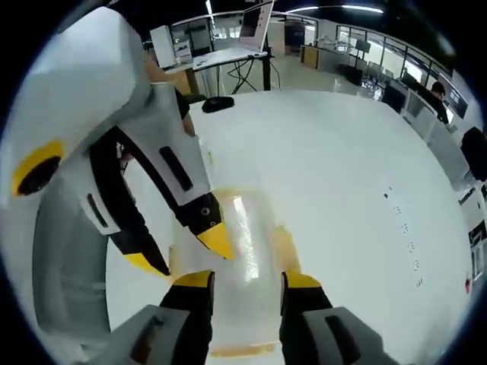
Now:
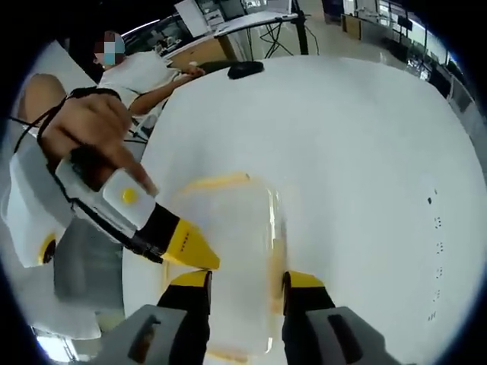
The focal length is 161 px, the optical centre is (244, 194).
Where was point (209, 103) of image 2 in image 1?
hidden
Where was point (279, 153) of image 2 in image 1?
[257, 174]
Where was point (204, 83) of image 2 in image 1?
hidden
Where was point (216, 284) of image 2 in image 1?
[218, 293]
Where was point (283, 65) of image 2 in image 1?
[252, 100]
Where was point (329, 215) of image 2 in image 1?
[305, 218]
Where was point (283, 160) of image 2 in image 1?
[261, 180]
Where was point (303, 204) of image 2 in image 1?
[284, 213]
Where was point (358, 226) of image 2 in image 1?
[330, 223]
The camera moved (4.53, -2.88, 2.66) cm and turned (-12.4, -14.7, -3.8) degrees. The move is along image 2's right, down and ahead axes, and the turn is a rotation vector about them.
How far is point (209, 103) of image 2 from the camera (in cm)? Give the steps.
In image 1: hidden, so can't triangulate
Estimated depth ≈ 33.5 cm
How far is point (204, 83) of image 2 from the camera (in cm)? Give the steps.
In image 1: hidden, so can't triangulate
Estimated depth ≈ 39.9 cm
